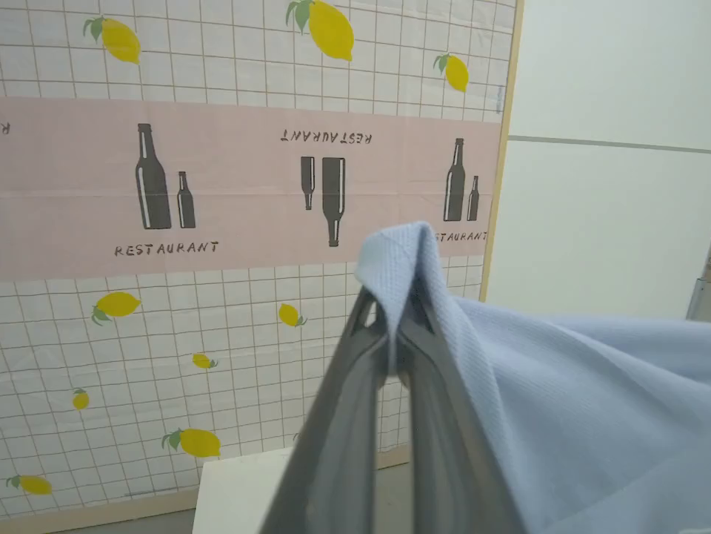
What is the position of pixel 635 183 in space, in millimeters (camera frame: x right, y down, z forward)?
(857, -255, 1046)

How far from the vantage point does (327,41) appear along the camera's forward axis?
587 millimetres

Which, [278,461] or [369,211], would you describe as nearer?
[369,211]

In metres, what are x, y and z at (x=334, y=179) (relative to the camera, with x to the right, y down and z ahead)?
(-0.039, -0.161, 0.666)

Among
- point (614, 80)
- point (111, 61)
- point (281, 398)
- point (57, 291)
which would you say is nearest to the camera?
point (111, 61)

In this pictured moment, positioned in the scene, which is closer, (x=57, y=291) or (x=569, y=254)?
(x=57, y=291)

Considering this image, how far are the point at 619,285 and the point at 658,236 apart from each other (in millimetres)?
210

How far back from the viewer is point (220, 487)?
0.752m

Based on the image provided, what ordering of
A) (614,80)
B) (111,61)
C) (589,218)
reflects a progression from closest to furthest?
(111,61) < (614,80) < (589,218)

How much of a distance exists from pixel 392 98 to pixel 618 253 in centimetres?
95.3

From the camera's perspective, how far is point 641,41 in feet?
2.933

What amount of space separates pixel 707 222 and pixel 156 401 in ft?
5.733

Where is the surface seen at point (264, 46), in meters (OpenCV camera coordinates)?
(-0.144, -0.349, 0.567)

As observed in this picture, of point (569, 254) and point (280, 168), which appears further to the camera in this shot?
point (569, 254)

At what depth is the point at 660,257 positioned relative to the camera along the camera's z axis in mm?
1178

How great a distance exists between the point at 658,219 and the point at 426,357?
56.84 inches

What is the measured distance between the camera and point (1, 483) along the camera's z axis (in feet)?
2.312

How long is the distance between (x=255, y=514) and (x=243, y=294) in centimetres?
41.1

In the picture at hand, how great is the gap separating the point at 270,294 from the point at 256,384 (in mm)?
204

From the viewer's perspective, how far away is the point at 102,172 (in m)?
0.572

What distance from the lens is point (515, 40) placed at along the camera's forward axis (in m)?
0.664

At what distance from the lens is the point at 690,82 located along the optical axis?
0.979m

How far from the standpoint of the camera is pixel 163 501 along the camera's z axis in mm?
809
